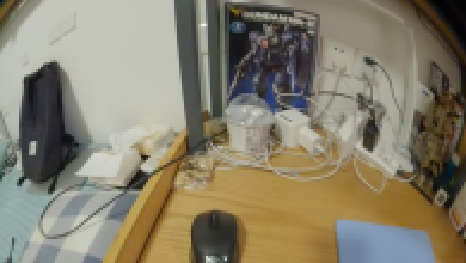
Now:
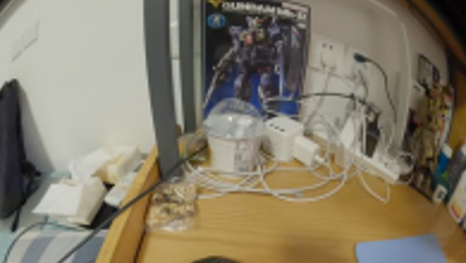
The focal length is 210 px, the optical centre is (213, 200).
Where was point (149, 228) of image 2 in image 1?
[175, 187]
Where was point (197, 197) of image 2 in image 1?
[214, 167]
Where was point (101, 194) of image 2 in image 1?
[137, 163]
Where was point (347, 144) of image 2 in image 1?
[345, 137]
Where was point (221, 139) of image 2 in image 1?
[235, 125]
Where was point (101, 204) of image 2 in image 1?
[137, 171]
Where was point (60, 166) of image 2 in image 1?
[100, 138]
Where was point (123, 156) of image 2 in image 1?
[158, 133]
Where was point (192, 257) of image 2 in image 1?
[204, 209]
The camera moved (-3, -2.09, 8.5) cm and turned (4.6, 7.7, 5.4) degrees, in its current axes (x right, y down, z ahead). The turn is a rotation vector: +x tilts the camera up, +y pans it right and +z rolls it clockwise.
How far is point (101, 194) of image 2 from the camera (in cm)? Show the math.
Same point in image 1: (137, 163)
Lens distortion: too large to triangulate
Estimated depth ~ 41.1 cm
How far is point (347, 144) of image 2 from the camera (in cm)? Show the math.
Same point in image 1: (345, 137)
Lens distortion: too large to triangulate
Estimated depth ~ 29.6 cm
